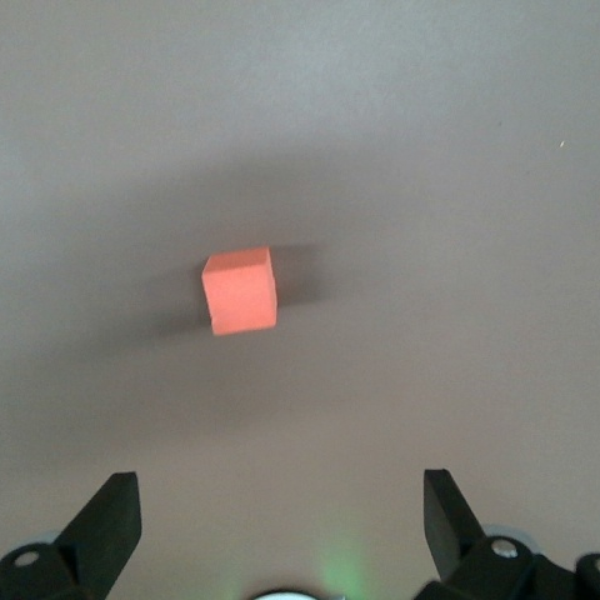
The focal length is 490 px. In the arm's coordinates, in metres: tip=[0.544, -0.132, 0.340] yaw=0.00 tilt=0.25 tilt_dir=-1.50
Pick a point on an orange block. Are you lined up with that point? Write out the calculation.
Orange block: at (238, 278)
Where the gripper would land: (292, 239)
Offset right in the picture ≈ -0.049 m
Offset up in the picture ≈ -0.021 m
Picture right, in the arm's axes = (cos(yaw), sin(yaw)) = (cos(0.00), sin(0.00)) = (1.000, 0.000)
Picture up, in the arm's axes = (-sin(yaw), cos(yaw)) = (0.000, 1.000)
Move = offset right × picture right + offset up × picture up = -0.049 × (1.000, 0.000) + (-0.021) × (0.000, 1.000) = (-0.049, -0.021) m
New position = tip + move = (0.544, -0.132) + (-0.049, -0.021) = (0.495, -0.153) m
Distance to move = √((-0.049)² + (-0.021)²) = 0.053 m
Lined up (within 0.02 m)? 0.053 ≥ 0.02, so no
